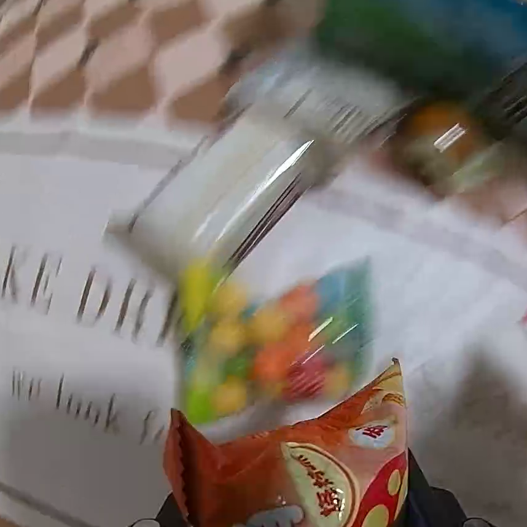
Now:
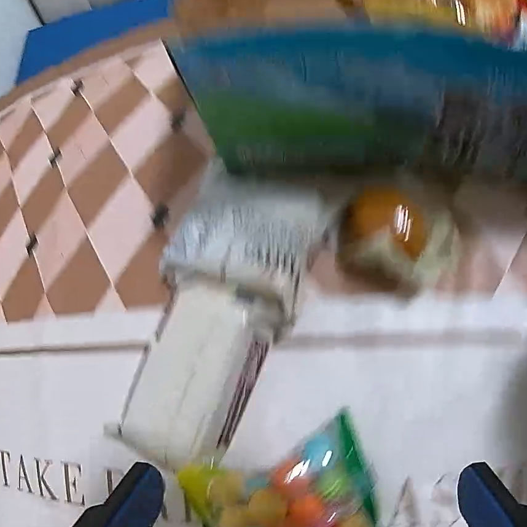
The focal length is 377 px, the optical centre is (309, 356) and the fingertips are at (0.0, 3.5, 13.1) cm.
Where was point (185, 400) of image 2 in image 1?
[214, 209]
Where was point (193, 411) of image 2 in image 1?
[218, 220]
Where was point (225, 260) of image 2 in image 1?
[298, 102]
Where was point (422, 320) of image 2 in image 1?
[442, 218]
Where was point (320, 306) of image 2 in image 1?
[361, 174]
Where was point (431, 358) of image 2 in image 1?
[439, 256]
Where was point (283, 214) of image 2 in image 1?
[361, 88]
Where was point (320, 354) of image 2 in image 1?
[345, 216]
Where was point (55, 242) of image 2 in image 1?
[113, 57]
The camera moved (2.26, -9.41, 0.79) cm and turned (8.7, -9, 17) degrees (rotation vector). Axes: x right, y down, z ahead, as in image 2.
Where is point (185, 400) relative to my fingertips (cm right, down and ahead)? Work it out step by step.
In image 1: (214, 209)
Lens distortion: too large to triangulate
Depth ≈ 19.0 cm
Right of the camera ≈ -6.5 cm
Down from the camera ≈ 2.3 cm
From the fingertips = (right, down, depth) − fingertips = (-6.5, 2.3, 19.0) − (0.0, 3.5, 13.1) = (-6.5, -1.2, 5.9) cm
Would closing now pinch that exact spot? no
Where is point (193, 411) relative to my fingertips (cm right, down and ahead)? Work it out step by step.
In image 1: (218, 220)
Lens distortion: too large to triangulate
Depth ≈ 18.9 cm
Right of the camera ≈ -6.1 cm
Down from the camera ≈ 2.9 cm
From the fingertips = (right, down, depth) − fingertips = (-6.1, 2.9, 18.9) − (0.0, 3.5, 13.1) = (-6.1, -0.6, 5.8) cm
Would closing now pinch that exact spot? no
